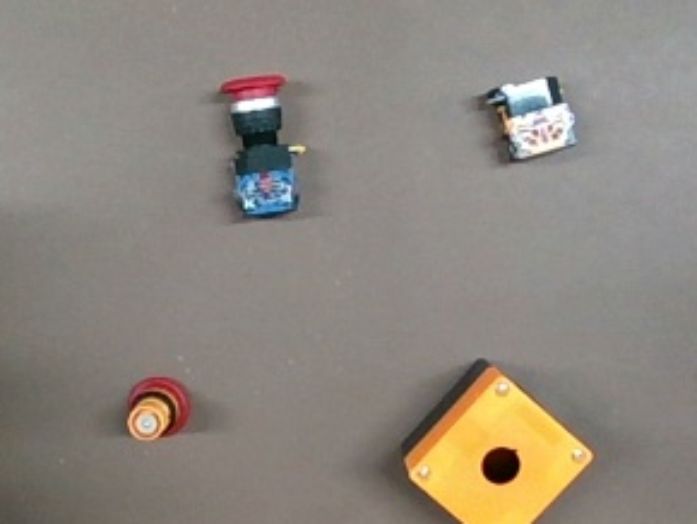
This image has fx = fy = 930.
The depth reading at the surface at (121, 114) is 0.559 m.
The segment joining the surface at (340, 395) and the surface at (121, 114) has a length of 0.215 m.
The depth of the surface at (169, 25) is 0.557 m.
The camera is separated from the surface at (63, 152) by 0.560 m.
